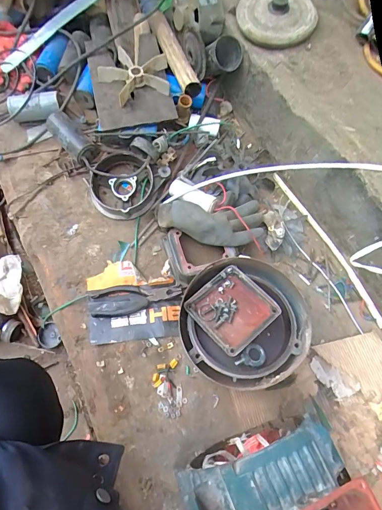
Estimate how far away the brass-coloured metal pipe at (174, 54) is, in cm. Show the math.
Endpoints: (152, 14), (196, 95)
True size ≈ 18.8 cm
Apparent size = √((196 − 152)² + (95 − 14)²) = 92 px
Focal length ≈ 340 px
Distance = focal length × true size ÷ apparent size = 340 × 18.8 ÷ 92 = 69.5 cm
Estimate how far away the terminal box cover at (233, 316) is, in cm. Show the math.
Endpoints: (207, 282), (258, 335)
True size ≈ 11.3 cm
Apparent size = √((258 − 207)² + (335 − 282)²) = 74 px
Distance = focal length × true size ÷ apparent size = 340 × 11.3 ÷ 74 = 51.9 cm
